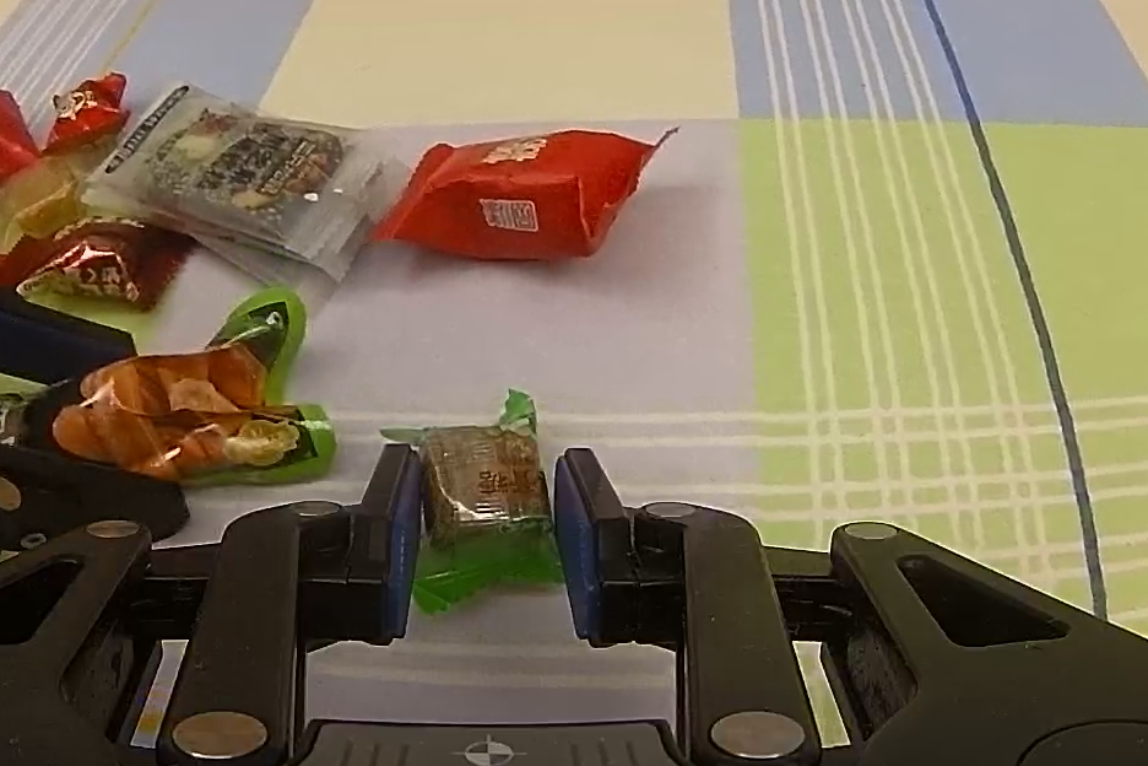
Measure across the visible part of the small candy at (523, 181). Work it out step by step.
True size ≈ 2.8 cm
Edge pixels: (523, 138), (523, 259)
Size in pixels = 259 - 138 = 121 px
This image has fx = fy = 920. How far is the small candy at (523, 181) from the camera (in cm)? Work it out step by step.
Distance from the camera = focal length × true size / size in pixels = 920 × 2.8 / 121 = 21.3 cm
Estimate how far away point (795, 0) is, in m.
0.291
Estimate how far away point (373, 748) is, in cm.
5.6
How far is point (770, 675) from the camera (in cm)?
6.4
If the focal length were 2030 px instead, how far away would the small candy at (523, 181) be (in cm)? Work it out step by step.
Distance from the camera = focal length × true size / size in pixels = 2030 × 2.8 / 121 = 47.0 cm
